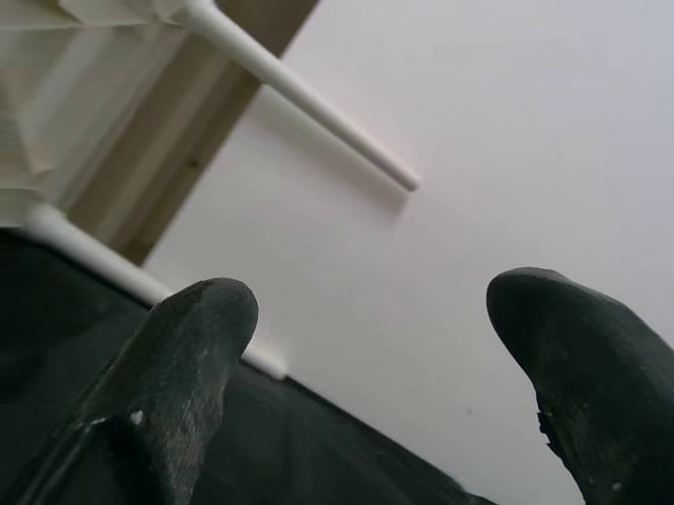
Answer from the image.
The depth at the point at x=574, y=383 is 0.072 m.
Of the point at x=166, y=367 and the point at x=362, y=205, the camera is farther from the point at x=362, y=205.
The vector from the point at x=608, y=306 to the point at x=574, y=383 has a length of 0.014 m.
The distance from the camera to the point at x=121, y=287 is 0.543 m.
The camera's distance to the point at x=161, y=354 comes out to 0.065 m.
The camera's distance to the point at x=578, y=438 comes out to 0.070 m.
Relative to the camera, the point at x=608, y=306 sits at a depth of 0.073 m.
